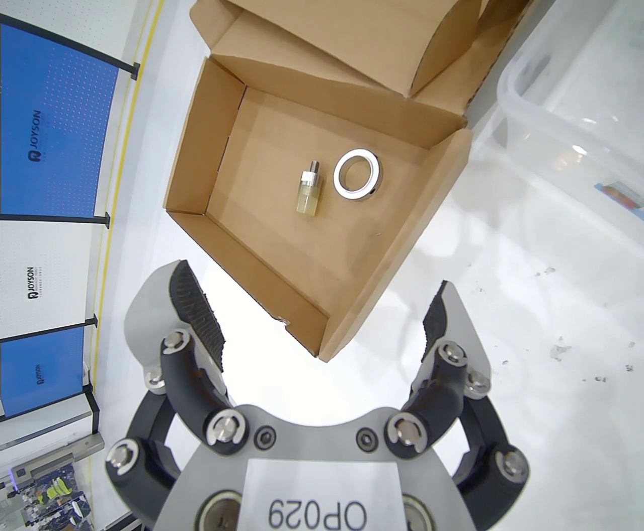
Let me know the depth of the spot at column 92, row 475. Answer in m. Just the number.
3.041

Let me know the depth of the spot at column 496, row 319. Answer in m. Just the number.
0.200

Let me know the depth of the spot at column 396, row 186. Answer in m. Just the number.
0.236

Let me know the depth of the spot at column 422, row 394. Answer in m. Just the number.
0.072

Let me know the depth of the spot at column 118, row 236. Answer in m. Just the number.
1.995

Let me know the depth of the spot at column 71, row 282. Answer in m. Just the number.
2.190

